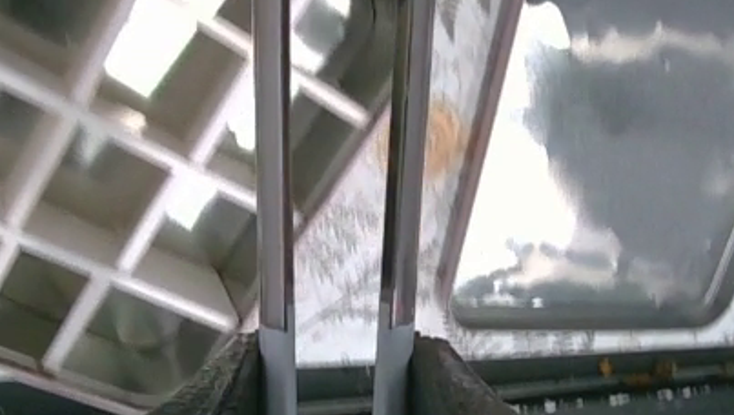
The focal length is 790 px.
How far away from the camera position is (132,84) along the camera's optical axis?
0.284 m

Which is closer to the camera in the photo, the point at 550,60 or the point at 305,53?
the point at 305,53

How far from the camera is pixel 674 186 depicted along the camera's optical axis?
0.413 meters

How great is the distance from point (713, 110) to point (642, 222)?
2.62 inches

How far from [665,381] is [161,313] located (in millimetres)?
329

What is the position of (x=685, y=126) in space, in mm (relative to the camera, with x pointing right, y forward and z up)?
(161, 399, 41)

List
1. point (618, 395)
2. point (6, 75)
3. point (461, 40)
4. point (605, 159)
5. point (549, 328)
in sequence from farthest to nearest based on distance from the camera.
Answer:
1. point (618, 395)
2. point (549, 328)
3. point (605, 159)
4. point (461, 40)
5. point (6, 75)

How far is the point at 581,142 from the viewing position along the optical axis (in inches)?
15.08

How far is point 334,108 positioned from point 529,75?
121 millimetres

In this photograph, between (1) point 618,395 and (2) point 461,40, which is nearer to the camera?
(2) point 461,40

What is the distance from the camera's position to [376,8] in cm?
31.6

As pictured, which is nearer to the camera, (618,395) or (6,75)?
(6,75)

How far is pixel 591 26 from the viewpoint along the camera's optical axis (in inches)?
14.22

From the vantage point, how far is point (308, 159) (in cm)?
30.0

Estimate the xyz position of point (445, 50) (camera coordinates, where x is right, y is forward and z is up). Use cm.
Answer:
(3.4, 34.1, 6.7)

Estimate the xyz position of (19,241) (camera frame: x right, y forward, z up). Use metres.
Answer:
(-0.114, 0.253, -0.011)

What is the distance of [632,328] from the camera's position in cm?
44.0

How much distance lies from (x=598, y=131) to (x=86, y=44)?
243mm

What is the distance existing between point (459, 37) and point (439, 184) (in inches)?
2.63

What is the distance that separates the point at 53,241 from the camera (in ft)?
0.862

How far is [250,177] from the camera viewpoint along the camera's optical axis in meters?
0.281

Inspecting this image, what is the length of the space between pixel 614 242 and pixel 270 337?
326 millimetres

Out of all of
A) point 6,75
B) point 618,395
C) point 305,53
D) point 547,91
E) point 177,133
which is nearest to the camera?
point 6,75
